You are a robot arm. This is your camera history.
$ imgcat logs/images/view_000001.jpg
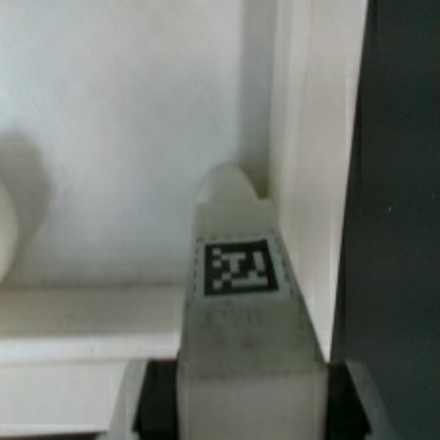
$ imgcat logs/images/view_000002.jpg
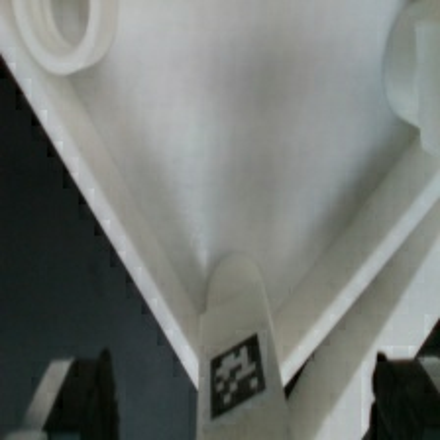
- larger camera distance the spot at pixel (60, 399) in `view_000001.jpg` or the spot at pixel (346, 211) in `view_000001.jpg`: spot at pixel (346, 211) in `view_000001.jpg`
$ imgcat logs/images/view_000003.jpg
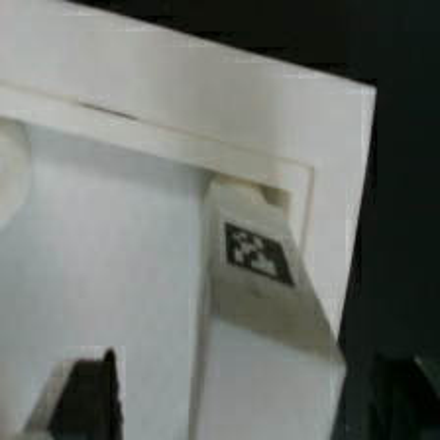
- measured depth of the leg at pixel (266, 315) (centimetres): 7.2
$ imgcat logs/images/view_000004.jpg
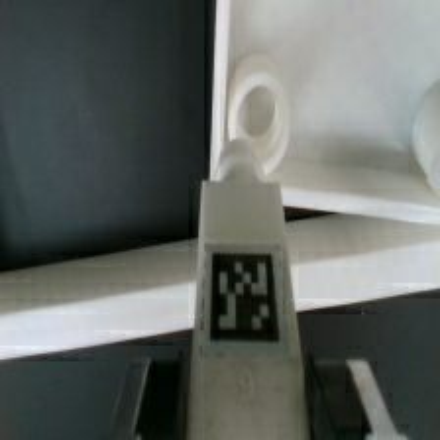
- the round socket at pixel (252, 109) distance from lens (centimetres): 18.8
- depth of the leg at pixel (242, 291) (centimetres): 7.9
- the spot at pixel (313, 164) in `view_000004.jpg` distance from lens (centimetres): 19.7
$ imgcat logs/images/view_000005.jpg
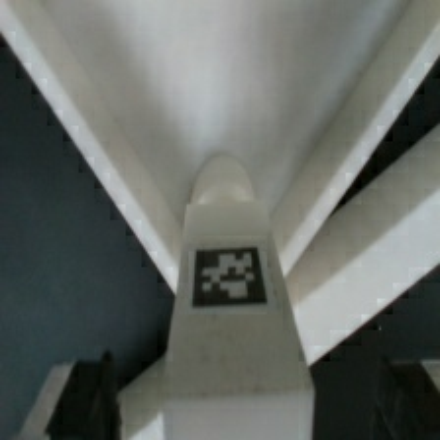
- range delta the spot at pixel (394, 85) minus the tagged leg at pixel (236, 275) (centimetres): 3.7
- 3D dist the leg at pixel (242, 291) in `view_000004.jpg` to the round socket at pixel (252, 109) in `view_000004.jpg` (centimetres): 12.0
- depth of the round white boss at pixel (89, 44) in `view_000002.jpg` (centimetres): 12.2
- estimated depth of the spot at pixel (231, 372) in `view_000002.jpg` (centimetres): 11.7
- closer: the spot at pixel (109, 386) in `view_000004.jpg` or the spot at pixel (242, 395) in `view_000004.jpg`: spot at pixel (242, 395) in `view_000004.jpg`
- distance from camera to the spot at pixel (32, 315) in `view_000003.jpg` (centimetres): 16.0
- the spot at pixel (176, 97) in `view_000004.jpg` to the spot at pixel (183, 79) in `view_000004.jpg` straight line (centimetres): 0.8
